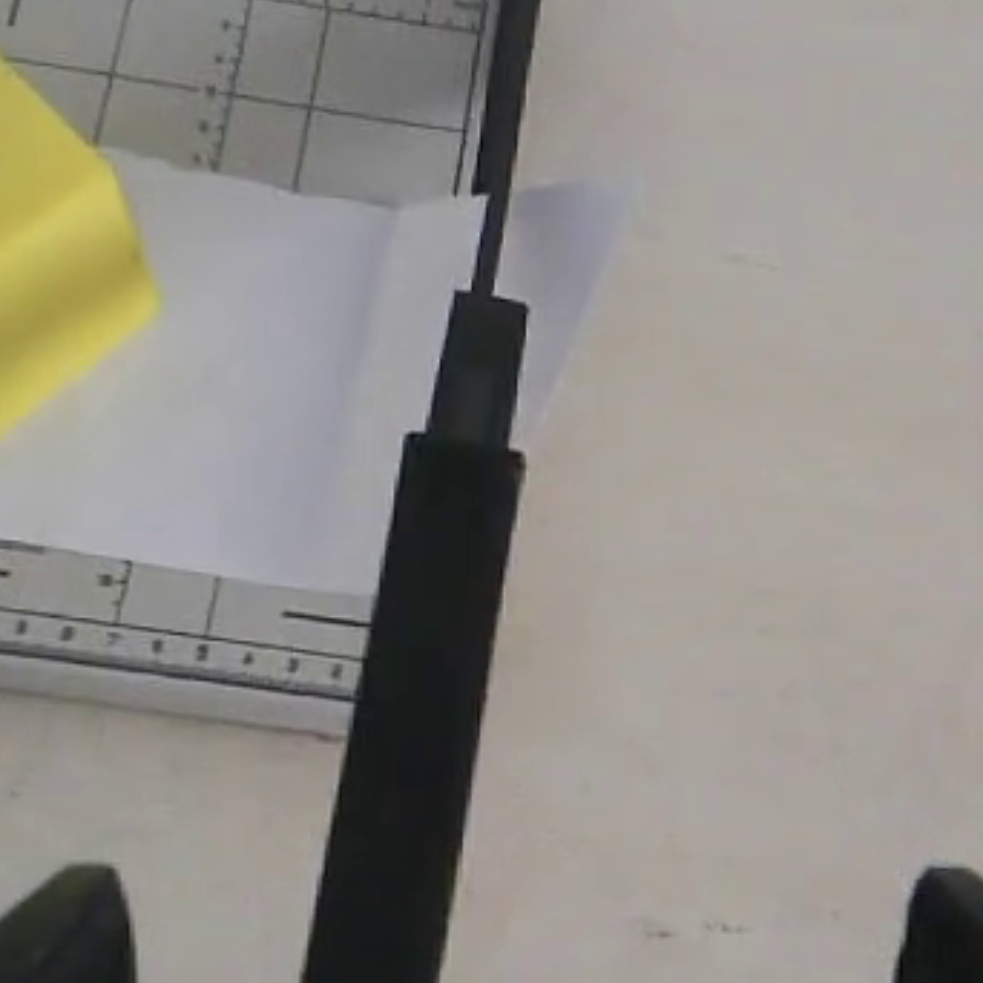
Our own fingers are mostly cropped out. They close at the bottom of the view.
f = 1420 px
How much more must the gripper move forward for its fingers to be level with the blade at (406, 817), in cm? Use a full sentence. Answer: The approach-axis offset between the TCP and the blade at (406, 817) is 6.9 centimeters.
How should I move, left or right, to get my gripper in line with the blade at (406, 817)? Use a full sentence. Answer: The blade at (406, 817) is positioned to the gripper's left.
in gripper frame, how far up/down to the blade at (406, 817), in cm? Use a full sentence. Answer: The up/down move of the end effector in its own frame that lines it up with the blade at (406, 817) is 2.4 centimeters down.
